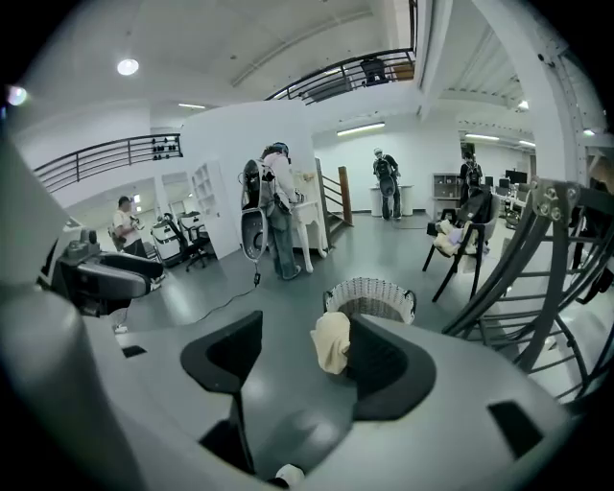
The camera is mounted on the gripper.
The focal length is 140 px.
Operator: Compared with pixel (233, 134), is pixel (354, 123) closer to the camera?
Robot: No
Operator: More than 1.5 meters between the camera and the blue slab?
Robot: I don't see the blue slab anywhere in the frame.
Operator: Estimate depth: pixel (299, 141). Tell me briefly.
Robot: 1.56 meters.
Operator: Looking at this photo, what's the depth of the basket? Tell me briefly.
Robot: 0.78 meters, roughly.
